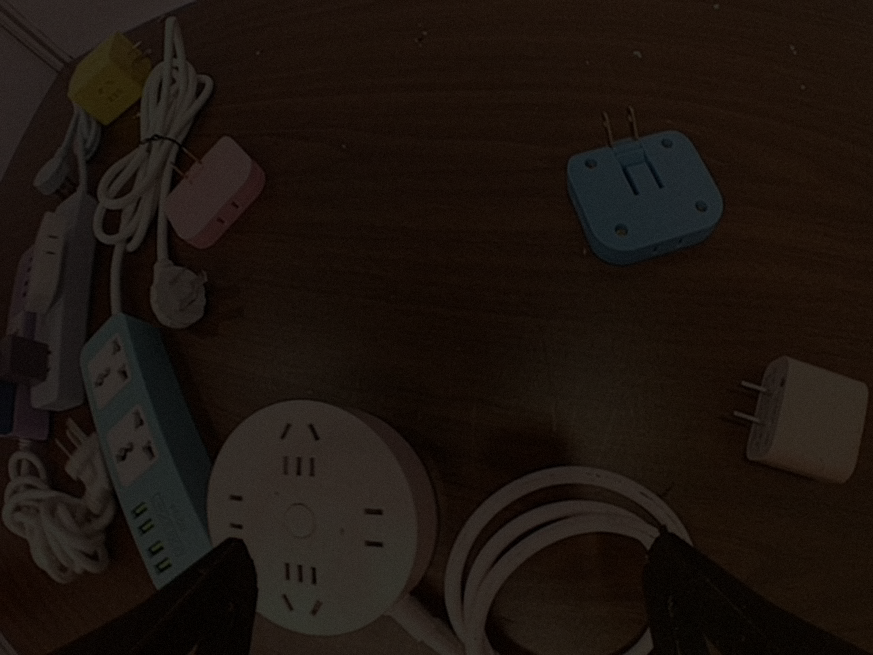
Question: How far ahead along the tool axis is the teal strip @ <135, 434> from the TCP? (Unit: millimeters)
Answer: Approximately 99 mm

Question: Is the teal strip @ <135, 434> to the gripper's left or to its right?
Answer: Left

